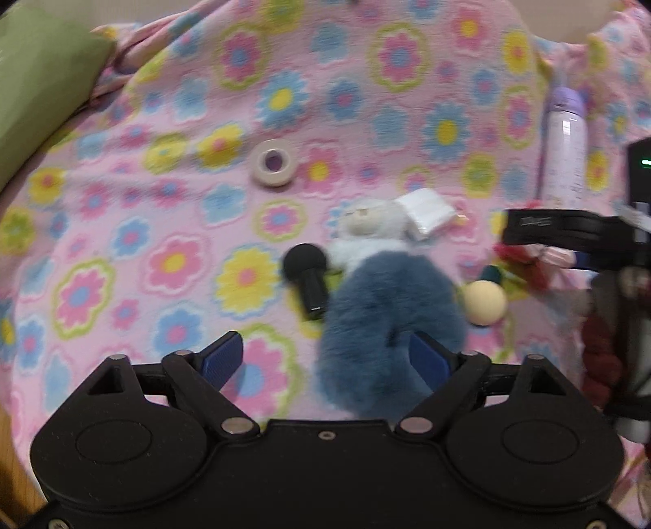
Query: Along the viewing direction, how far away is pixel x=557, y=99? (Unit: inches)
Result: 10.7 inches
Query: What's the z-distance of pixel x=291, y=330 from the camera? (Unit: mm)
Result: 217 millimetres
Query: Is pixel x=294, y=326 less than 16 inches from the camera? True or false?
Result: true
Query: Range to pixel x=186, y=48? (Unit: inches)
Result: 10.1 inches
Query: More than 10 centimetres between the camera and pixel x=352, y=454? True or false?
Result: false
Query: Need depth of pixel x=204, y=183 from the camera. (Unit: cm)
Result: 29.5 centimetres
